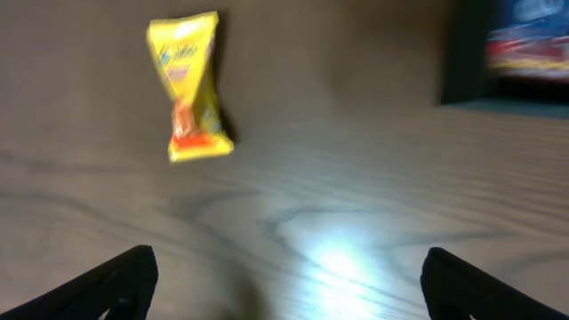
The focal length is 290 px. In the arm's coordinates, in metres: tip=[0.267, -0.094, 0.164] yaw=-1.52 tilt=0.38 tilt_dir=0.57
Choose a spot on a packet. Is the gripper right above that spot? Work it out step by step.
Packet: at (180, 36)
Going straight down, the gripper lands at: (323, 174)
Offset right in the image: about -0.125 m
Offset up in the image: about 0.121 m
Image right, in the arm's axes = (cos(yaw), sin(yaw)) = (cos(-1.52), sin(-1.52)) = (0.051, -0.999)
Image up, in the arm's axes = (-sin(yaw), cos(yaw)) = (0.999, 0.051)
Move = offset right * image right + offset up * image up = -0.125 * (0.051, -0.999) + 0.121 * (0.999, 0.051) = (0.115, 0.131) m
Target = tip + move = (0.267, -0.094) + (0.115, 0.131) = (0.382, 0.037) m
Distance to move = sqrt(0.115^2 + 0.131^2) = 0.174 m
Lined up (within 0.02 m)? 0.174 >= 0.02, so no
